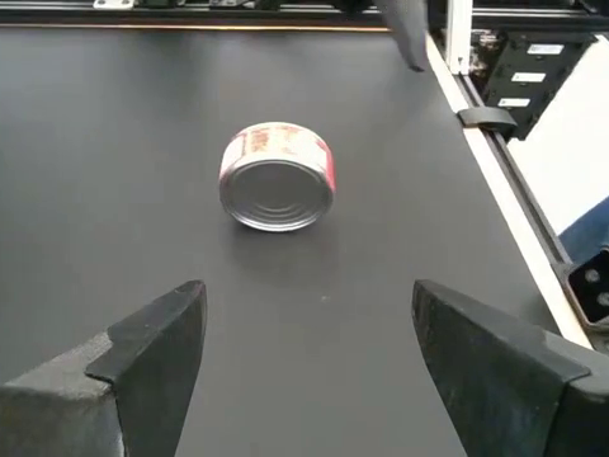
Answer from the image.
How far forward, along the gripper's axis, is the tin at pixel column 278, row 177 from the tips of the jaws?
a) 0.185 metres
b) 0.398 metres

a

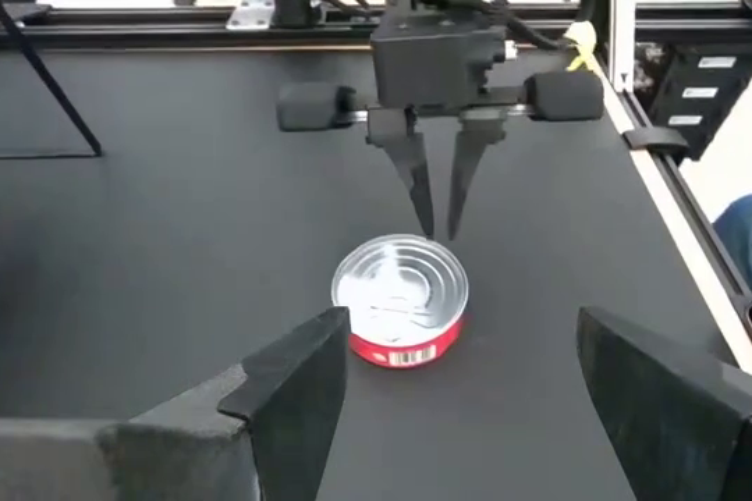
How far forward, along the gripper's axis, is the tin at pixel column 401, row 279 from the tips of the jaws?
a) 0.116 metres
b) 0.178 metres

b

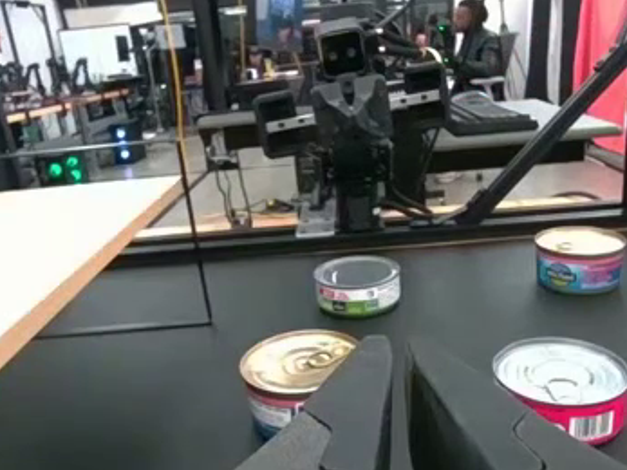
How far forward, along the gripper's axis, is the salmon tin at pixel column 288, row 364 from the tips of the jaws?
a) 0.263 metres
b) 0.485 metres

a

